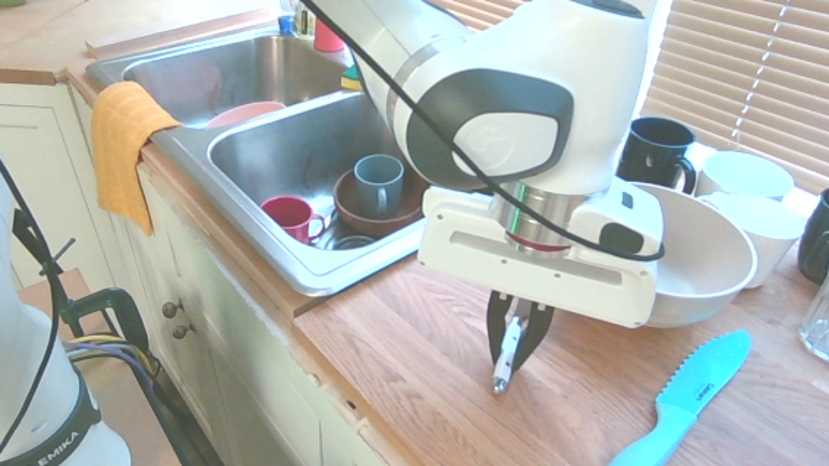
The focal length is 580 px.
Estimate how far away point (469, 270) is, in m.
0.510
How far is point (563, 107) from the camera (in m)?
0.361
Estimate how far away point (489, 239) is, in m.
0.489
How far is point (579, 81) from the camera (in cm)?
36.8
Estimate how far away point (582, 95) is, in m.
0.373
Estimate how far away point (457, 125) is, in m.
0.351
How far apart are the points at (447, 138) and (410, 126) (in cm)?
2.5
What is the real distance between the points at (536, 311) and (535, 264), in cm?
5.5
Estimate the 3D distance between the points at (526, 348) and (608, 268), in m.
0.121
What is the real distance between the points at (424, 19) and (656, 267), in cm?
25.3
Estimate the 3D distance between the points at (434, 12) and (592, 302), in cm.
26.5
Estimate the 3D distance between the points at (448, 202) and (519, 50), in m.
0.162
